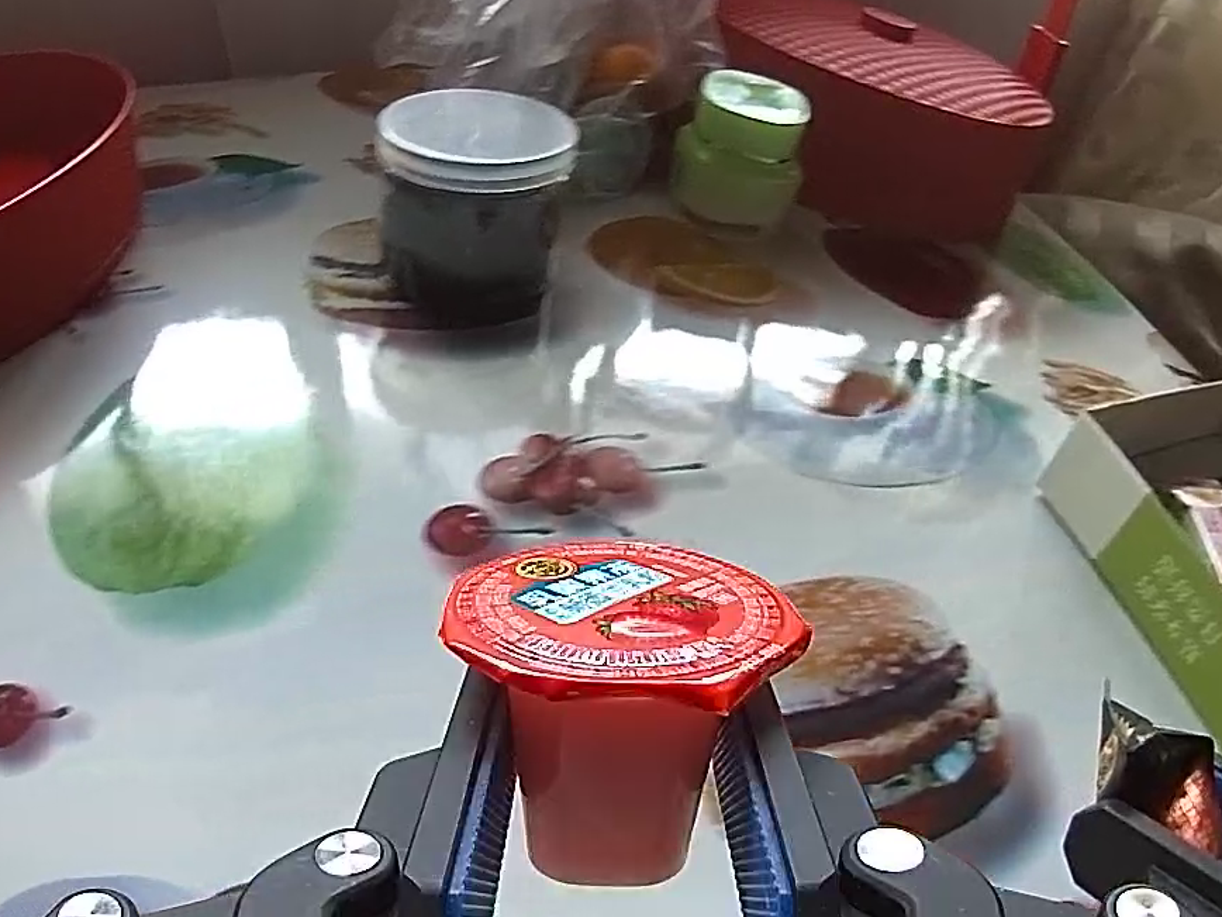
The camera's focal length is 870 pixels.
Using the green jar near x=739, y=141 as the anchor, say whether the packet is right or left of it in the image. Right
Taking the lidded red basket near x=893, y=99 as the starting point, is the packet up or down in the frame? Down
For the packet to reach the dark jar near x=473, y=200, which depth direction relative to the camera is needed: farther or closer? Farther
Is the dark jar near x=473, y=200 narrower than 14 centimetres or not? Yep
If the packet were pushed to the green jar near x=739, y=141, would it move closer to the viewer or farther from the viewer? Farther
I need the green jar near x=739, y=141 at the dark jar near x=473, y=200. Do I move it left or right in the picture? Left
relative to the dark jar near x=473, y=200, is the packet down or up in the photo Down
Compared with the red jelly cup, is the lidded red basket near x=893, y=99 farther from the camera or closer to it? Farther
